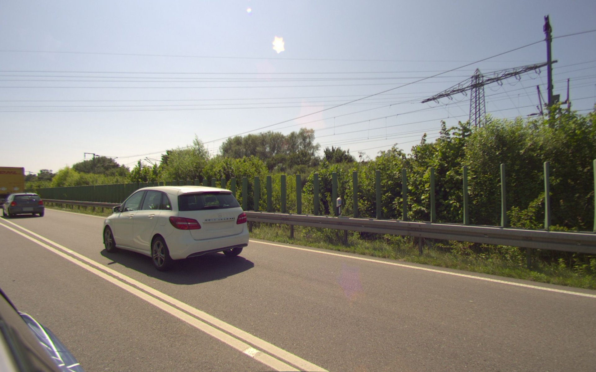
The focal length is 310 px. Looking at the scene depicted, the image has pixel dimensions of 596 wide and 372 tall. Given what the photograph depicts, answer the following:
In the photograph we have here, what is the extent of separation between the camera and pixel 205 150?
832 inches

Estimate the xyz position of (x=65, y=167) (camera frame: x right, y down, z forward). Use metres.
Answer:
(-30.41, -2.21, 41.42)

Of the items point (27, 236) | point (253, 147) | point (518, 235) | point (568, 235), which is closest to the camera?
point (568, 235)

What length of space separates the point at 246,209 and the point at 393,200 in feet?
22.6

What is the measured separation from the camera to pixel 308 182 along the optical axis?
44.4 feet

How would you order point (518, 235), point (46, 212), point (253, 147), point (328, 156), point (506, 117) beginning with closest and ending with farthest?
1. point (518, 235)
2. point (506, 117)
3. point (46, 212)
4. point (328, 156)
5. point (253, 147)

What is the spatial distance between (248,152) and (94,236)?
63.8 metres

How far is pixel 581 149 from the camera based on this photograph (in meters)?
7.49

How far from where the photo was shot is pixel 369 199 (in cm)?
1096

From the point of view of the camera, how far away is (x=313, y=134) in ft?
222

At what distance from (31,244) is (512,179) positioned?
44.0 feet

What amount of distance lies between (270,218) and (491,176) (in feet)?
21.6

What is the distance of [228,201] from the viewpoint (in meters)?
4.83

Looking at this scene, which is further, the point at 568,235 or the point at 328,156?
the point at 328,156

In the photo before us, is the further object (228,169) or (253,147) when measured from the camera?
(253,147)

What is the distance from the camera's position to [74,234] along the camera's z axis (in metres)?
10.9

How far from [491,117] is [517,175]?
1.82 meters

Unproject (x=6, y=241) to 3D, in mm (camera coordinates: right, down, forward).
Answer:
(-8796, 1684, 9497)

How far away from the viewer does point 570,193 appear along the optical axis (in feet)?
23.4

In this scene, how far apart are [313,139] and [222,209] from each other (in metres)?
65.2

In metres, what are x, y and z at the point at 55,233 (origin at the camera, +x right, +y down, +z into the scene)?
(-8.67, 1.72, 11.30)

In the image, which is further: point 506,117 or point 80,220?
point 80,220

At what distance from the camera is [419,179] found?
904 centimetres
